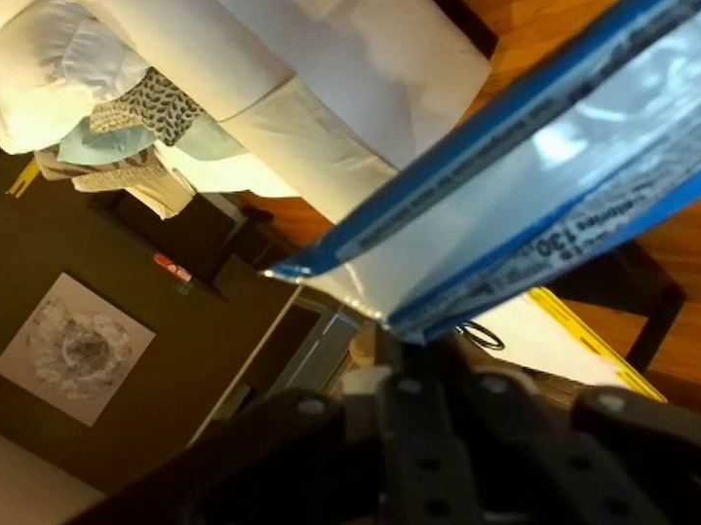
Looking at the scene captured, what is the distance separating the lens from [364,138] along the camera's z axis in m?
1.720

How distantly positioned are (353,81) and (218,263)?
3615 mm

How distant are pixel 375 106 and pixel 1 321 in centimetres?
409.8

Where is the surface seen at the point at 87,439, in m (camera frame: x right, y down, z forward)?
(-1.940, 1.309, 5.125)

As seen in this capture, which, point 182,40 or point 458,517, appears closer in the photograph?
point 458,517

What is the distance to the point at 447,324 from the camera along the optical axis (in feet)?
0.460

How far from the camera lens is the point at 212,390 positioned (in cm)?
536.7

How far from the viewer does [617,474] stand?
0.319ft

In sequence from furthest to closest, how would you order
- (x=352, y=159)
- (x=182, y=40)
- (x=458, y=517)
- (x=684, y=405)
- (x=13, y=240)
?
(x=13, y=240)
(x=684, y=405)
(x=352, y=159)
(x=182, y=40)
(x=458, y=517)

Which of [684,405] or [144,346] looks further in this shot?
[144,346]

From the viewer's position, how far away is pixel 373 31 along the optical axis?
1.744 meters

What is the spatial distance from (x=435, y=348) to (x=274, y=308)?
536.6 centimetres

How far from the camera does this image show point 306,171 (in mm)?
1677

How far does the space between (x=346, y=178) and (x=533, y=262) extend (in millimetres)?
1568

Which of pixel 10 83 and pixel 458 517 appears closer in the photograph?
pixel 458 517

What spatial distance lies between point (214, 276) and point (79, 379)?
1.236m

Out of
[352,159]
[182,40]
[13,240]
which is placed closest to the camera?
[182,40]

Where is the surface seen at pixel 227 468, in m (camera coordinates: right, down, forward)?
(-0.018, 0.030, 0.101)

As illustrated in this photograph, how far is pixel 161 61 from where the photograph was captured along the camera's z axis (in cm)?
149.5

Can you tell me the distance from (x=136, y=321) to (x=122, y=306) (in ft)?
0.516

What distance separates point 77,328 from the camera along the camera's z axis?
502.6cm

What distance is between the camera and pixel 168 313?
5215mm

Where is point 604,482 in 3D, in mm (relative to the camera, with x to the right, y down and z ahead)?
(33, 29, 96)
